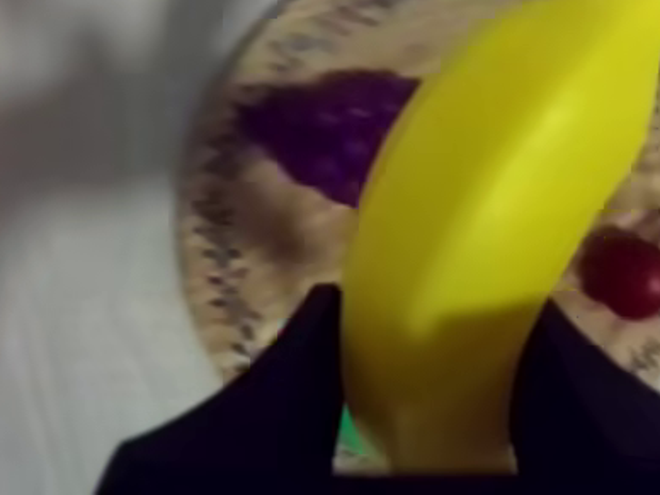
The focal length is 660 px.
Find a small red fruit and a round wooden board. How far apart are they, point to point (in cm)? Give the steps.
Small red fruit: at (630, 274), depth ≈ 35.1 cm
Round wooden board: at (375, 16), depth ≈ 32.5 cm
Difference in the image plane ≈ 19.5 cm
Depth difference = 35.1 - 32.5 = 2.6 cm
Distance = √(difference in the image plane² + depth difference²) = √(19.5² + 2.6²) = 19.7 cm
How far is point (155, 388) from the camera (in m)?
0.338
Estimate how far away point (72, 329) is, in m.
0.321
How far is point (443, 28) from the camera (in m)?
0.338
